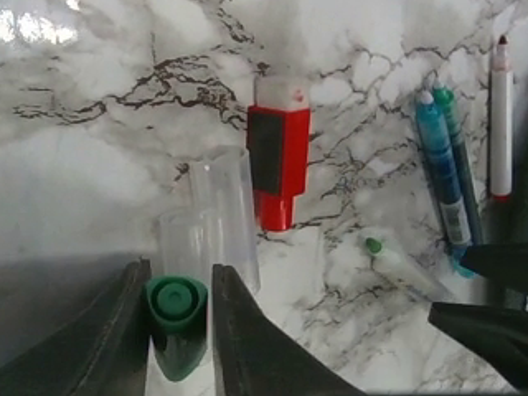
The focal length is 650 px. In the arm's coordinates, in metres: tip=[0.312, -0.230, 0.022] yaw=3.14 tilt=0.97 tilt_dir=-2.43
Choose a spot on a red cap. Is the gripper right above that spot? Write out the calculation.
Red cap: at (279, 160)
Where the gripper would land: (151, 268)
Error right in the picture: about 0.034 m
Error up in the picture: about 0.022 m
Picture right, in the arm's axes = (cos(yaw), sin(yaw)) = (cos(3.14), sin(3.14)) = (-1.000, 0.002)
Picture up, in the arm's axes = (-sin(yaw), cos(yaw)) = (-0.002, -1.000)
Move = error right * picture right + error up * picture up = 0.034 * (-1.000, 0.002) + 0.022 * (-0.002, -1.000) = (-0.034, -0.022) m
Target = tip + move = (0.312, -0.230) + (-0.034, -0.022) = (0.278, -0.252) m
Distance to move = sqrt((-0.034)^2 + (-0.022)^2) = 0.040 m
Lined up (within 0.02 m)? 0.040 >= 0.02, so no
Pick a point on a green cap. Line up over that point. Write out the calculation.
Green cap: at (177, 302)
Where the gripper would land: (151, 268)
Error right in the picture: about -0.010 m (measured in the arm's xy plane; from this camera angle, the point appears right of the landing spot)
Error up in the picture: about 0.001 m
Picture right, in the arm's axes = (cos(yaw), sin(yaw)) = (cos(3.14), sin(3.14)) = (-1.000, 0.002)
Picture up, in the arm's axes = (-sin(yaw), cos(yaw)) = (-0.002, -1.000)
Move = error right * picture right + error up * picture up = -0.010 * (-1.000, 0.002) + 0.001 * (-0.002, -1.000) = (0.010, -0.001) m
Target = tip + move = (0.312, -0.230) + (0.010, -0.001) = (0.322, -0.231) m
Distance to move = sqrt(0.010^2 + (-0.001)^2) = 0.010 m
Lined up to begin with (within 0.02 m)? 0.010 < 0.02, so yes
